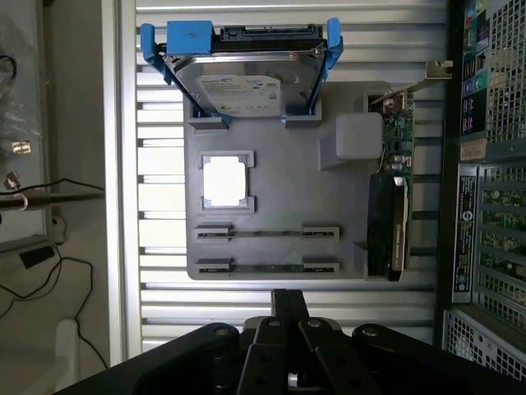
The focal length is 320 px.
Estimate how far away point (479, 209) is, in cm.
31.8
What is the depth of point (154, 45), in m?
0.186
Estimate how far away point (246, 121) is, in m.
0.339
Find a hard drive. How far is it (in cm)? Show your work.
Position in the image: (238, 72)
Opposite edges: (159, 71), (331, 68)
Span in pixels = sqrt((331 - 159)**2 + (71 - 68)**2) = 172 px
Physical span ~ 11.2 cm
Distance = focal length * physical span / span in pixels = 320 * 11.2 / 172 = 20.8 cm
